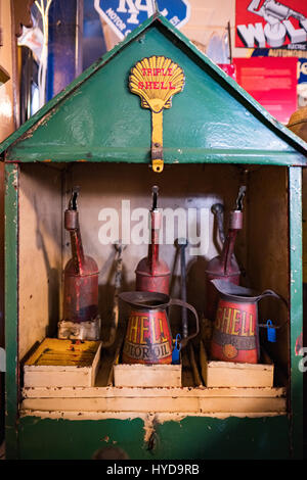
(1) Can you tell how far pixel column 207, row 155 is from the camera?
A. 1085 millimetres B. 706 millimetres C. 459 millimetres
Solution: A.
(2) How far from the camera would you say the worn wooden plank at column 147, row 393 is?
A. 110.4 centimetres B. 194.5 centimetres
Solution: A.
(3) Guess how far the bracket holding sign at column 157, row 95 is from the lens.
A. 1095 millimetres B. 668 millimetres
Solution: A.
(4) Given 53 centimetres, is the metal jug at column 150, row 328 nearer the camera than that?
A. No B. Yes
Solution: A.
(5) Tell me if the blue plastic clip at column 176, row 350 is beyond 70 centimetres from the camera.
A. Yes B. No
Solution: A.
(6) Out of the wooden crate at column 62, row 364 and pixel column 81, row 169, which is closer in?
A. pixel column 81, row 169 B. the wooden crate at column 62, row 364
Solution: B.
